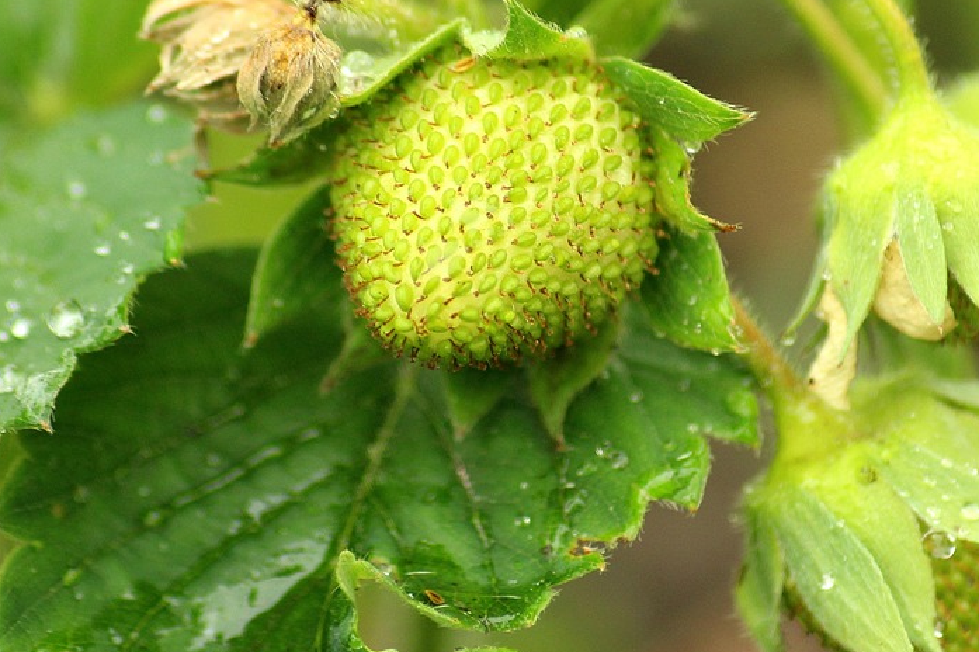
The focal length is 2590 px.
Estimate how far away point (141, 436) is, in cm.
13.3
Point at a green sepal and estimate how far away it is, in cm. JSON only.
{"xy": [851, 558], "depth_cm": 12.6}
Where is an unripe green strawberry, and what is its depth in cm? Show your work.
Position in the image: (493, 208)
Edge pixels: (346, 284), (641, 132)
Apparent size = sqrt((641 - 346)^2 + (284 - 132)^2) = 332 px
Actual size: about 1.6 cm
Depth = focal length * actual size / apparent size = 2590 * 1.6 / 332 = 12.5 cm
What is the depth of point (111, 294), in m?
0.13
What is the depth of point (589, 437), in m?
0.13
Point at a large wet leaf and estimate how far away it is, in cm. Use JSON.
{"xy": [274, 551], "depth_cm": 13.0}
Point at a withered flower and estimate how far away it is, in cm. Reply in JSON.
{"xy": [247, 55], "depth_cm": 12.4}
